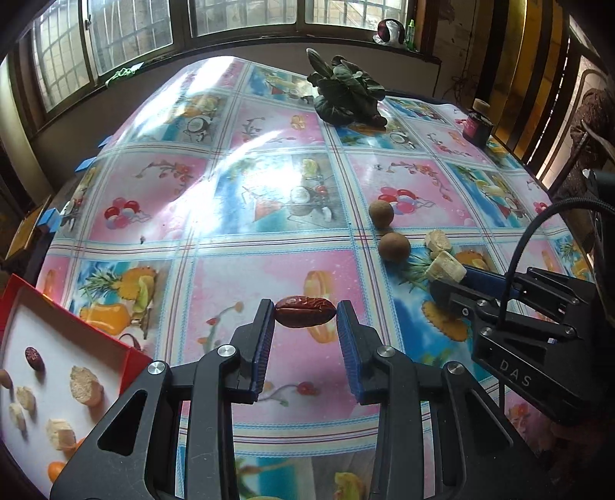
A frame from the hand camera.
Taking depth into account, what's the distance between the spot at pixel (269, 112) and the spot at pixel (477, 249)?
34.6 centimetres
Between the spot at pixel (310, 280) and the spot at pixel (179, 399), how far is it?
12.3 centimetres
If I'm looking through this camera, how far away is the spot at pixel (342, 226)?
20.1 centimetres
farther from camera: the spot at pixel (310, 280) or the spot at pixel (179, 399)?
The spot at pixel (310, 280)
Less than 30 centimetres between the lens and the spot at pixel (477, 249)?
Yes
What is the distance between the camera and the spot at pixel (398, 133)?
32.4 centimetres
